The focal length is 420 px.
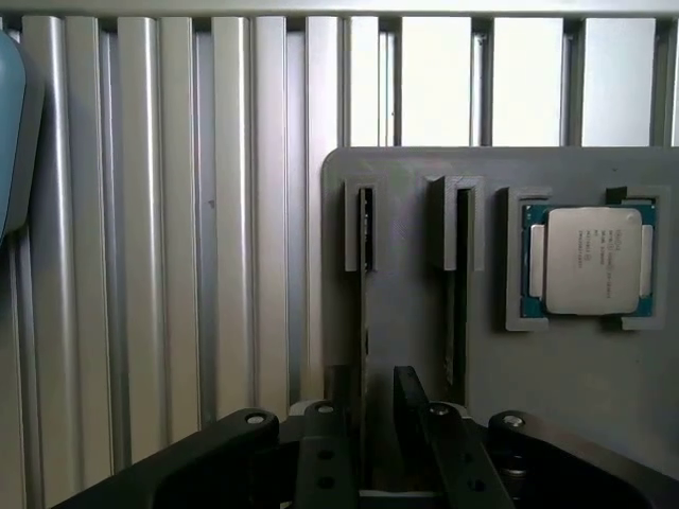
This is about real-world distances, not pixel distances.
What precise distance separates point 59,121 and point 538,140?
20.9cm

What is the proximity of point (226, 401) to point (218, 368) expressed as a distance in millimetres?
15

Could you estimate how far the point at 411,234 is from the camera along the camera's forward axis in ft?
0.58

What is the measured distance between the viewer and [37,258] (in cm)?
18.4

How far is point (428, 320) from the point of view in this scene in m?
0.18

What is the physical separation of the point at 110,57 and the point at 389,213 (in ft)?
0.46

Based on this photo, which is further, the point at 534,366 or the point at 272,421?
the point at 534,366

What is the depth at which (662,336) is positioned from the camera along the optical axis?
0.585 ft

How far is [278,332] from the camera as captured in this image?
0.612 feet

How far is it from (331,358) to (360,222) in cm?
6.4

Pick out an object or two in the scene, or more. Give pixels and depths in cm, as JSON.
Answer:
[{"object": "ram", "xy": [366, 228], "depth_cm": 15.8}, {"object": "grey holder", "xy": [403, 318], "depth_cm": 17.8}]

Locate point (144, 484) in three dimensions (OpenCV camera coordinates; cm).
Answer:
(-3.5, 4.1, 7.5)

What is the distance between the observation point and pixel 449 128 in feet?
0.59

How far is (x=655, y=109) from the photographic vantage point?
0.603ft

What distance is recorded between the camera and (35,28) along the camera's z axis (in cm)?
17.8

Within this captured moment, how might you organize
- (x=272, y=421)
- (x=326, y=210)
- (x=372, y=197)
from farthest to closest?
(x=326, y=210) → (x=372, y=197) → (x=272, y=421)

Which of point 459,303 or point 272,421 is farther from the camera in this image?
point 459,303

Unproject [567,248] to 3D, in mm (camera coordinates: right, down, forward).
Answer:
(89, -4, 162)
